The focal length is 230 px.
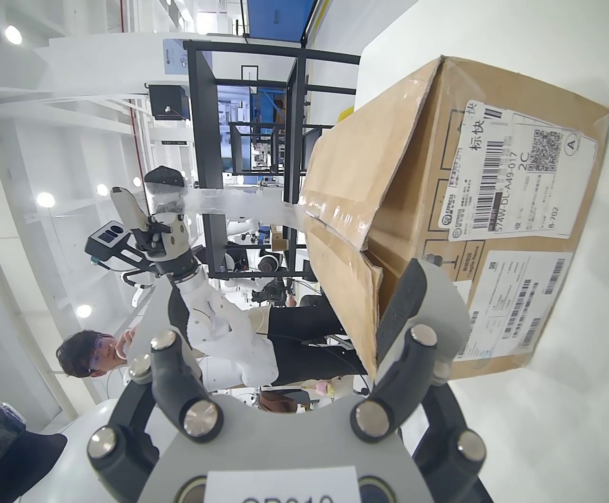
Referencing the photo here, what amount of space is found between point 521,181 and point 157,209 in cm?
40.5

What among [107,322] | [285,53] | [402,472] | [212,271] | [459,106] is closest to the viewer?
[402,472]

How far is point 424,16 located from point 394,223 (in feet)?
1.397

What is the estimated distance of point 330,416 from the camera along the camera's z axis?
6.1 cm

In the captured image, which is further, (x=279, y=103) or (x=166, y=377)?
(x=279, y=103)

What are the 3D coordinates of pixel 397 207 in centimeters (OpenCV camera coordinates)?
(7.0, -3.2, 16.4)

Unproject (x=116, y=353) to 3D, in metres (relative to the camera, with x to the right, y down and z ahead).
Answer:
(-0.766, 0.422, 0.941)

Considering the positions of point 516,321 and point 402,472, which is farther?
point 516,321

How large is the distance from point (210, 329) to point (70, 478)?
0.288 metres

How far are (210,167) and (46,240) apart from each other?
439.7cm

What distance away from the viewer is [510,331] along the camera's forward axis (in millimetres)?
193

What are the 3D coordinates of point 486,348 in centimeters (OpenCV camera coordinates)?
(16.4, 8.4, 19.5)

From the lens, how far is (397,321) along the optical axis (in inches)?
3.37

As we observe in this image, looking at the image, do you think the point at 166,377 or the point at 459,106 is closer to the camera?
the point at 166,377

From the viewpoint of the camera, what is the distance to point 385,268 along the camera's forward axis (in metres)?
0.183

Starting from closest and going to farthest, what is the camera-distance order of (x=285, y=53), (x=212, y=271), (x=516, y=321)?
(x=516, y=321) < (x=285, y=53) < (x=212, y=271)

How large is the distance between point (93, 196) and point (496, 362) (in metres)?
5.778

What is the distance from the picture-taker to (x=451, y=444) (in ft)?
0.199

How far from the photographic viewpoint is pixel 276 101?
327.9 centimetres

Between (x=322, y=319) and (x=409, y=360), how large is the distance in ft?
3.003

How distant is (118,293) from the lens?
459.3cm

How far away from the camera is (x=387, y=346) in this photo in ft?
0.272

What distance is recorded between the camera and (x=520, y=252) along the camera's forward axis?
166 mm
